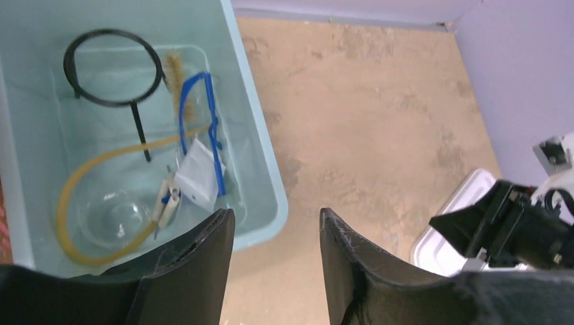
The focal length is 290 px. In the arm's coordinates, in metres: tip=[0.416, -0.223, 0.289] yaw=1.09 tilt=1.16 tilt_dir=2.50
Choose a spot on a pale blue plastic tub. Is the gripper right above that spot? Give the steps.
Pale blue plastic tub: at (58, 128)
Going straight down, the gripper lands at: (213, 238)
Error right in the image ≈ -0.181 m
Error up in the image ≈ 0.110 m
Image right, in the arm's axes = (cos(yaw), sin(yaw)) = (cos(1.09), sin(1.09)) = (0.462, 0.887)
Image up, in the arm's axes = (-sin(yaw), cos(yaw)) = (-0.887, 0.462)
Move = error right · image right + error up · image up = -0.181 · (0.462, 0.887) + 0.110 · (-0.887, 0.462) = (-0.181, -0.110) m
New position = tip + move = (0.416, -0.223) + (-0.181, -0.110) = (0.235, -0.333) m
Length of the move = √((-0.181)² + (-0.110)²) = 0.212 m
Lined up (within 0.02 m)? 0.212 ≥ 0.02, so no
